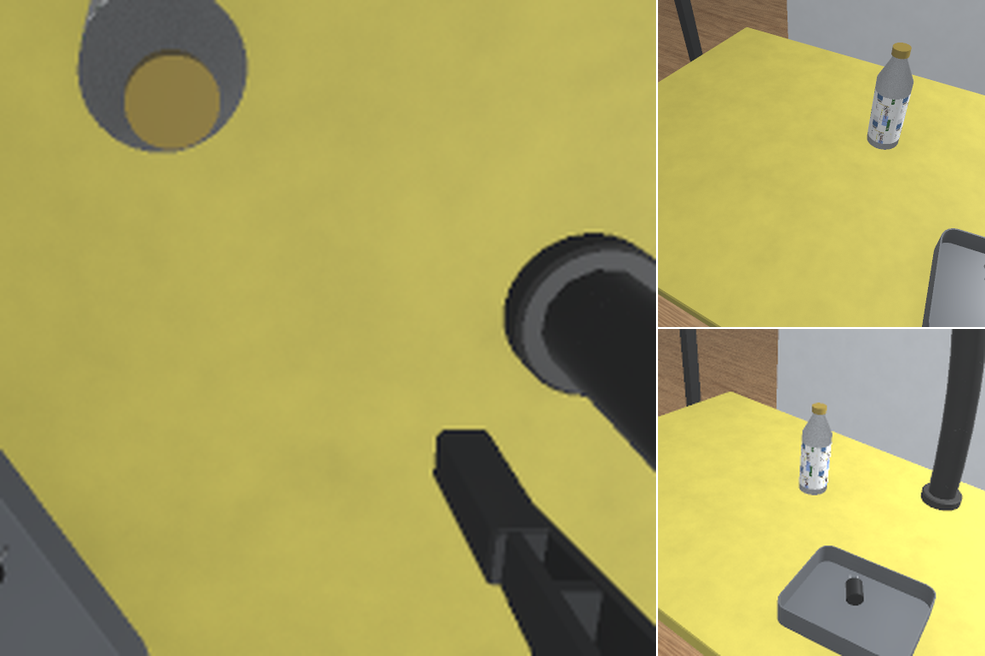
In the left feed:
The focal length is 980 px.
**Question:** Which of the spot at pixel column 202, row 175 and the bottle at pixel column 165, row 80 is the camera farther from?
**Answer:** spot at pixel column 202, row 175

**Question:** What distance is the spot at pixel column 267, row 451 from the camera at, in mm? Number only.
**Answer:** 587

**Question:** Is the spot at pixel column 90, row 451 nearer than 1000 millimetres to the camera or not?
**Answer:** Yes.

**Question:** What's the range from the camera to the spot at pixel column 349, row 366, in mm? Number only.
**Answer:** 574

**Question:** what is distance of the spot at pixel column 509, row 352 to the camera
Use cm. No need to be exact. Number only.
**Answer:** 59

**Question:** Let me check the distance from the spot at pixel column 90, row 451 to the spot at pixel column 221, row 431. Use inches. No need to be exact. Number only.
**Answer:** 3

